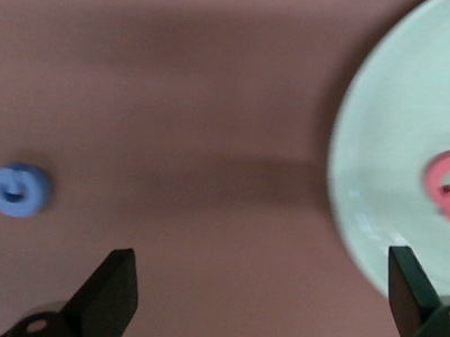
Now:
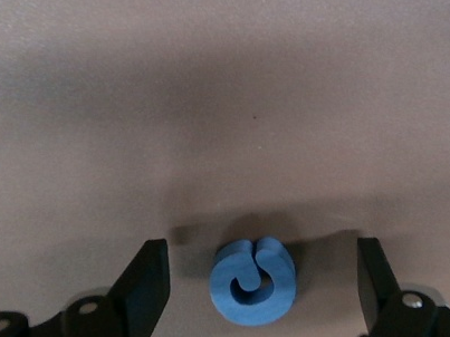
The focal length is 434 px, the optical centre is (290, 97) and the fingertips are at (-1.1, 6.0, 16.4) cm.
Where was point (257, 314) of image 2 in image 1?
[14, 209]
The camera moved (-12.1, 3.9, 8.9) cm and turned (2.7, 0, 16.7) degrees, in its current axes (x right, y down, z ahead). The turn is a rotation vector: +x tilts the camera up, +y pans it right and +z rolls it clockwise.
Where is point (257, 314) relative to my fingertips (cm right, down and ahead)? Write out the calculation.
Match in image 1: (14, 209)
Lens distortion: small
Corrected for the turn = (14, 209) rotated by (-2.7, 0, -16.7) degrees = (57, 307)
Shift in x = 57 - 257 = -200 px
Pixels from centre = 57 - 290 = -233 px
Depth = (focal length * move right - pixels from centre * move ahead) / shift = (434 * (-12.1) - (-233) * 8.9) / (-200) = (-5251.4 - (-2073.7)) / (-200) = -3177.7 / (-200) = 15.9 cm
Right of the camera = (x - centre x) * depth / focal length = (257 - 290) * 15.9 / 434 = -1.2 cm
Down from the camera = (y - centre y) * depth / focal length = (314 - 97) * 15.9 / 434 = 8.0 cm
Offset = (right, down, depth) - fingertips = (-1.2, 8.0, 15.9) - (-1.1, 6.0, 16.4) = (-0.1, 2.0, -0.5) cm
If I closed now, would that point be between the fingertips? no
